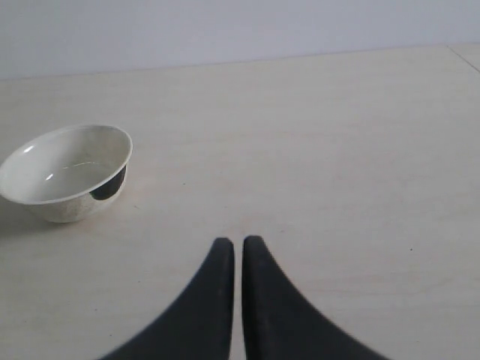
<question>What is the distance that the fingertips are from the white bowl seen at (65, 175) in cm? Number only.</question>
<answer>34.7</answer>
